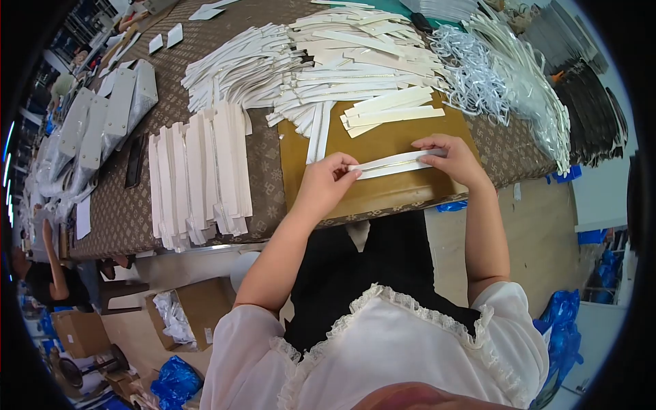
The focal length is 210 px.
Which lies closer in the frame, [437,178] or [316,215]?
[316,215]

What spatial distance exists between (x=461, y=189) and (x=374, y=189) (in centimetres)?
20.4

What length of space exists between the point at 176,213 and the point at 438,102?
617 millimetres

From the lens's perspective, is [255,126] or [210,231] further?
[255,126]

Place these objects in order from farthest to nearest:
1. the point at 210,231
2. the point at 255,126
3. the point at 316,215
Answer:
the point at 255,126 → the point at 210,231 → the point at 316,215

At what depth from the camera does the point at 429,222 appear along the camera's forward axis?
1006 millimetres

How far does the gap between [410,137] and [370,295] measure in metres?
0.304

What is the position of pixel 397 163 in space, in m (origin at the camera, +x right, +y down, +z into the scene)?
(0.126, -0.069, 0.342)

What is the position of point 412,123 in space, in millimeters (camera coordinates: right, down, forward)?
(185, -168, 391)

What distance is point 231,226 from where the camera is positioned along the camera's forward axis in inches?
13.98

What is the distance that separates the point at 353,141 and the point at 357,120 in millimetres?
47

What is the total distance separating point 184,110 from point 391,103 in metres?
0.531

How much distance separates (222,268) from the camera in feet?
3.708

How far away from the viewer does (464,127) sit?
387mm

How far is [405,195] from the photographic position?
0.375 meters

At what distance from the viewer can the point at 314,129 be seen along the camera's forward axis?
0.393 metres

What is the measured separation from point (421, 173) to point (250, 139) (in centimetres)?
35.3

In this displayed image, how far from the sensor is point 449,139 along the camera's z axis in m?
0.289

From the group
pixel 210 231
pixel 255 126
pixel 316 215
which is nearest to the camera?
pixel 316 215

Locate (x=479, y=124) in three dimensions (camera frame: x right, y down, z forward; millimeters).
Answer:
(391, -200, 396)

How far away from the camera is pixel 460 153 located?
0.911 feet

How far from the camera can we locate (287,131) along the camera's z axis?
15.77 inches
